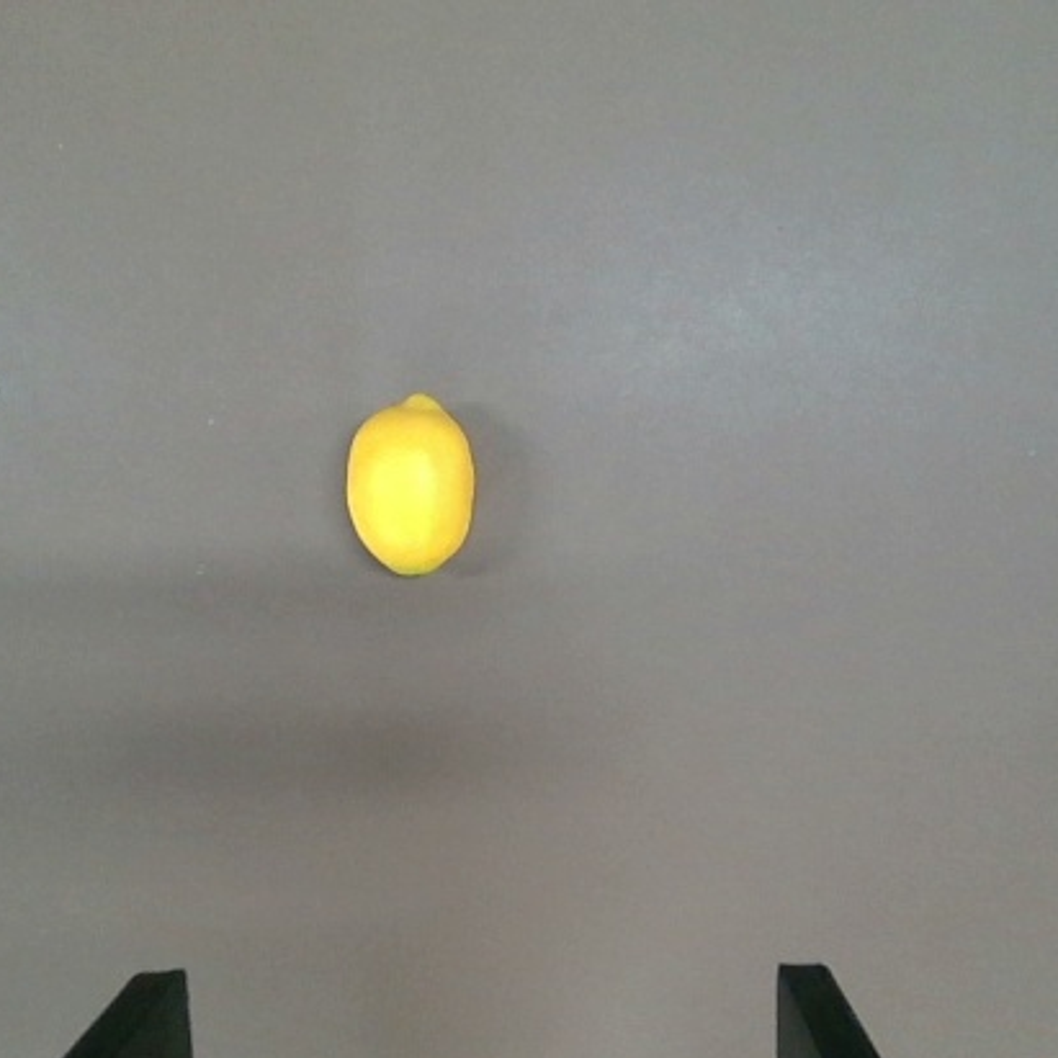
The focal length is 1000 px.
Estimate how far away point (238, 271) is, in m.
0.527
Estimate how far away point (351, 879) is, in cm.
59.4
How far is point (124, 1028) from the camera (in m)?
0.129
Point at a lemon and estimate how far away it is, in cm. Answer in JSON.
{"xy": [408, 451], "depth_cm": 49.1}
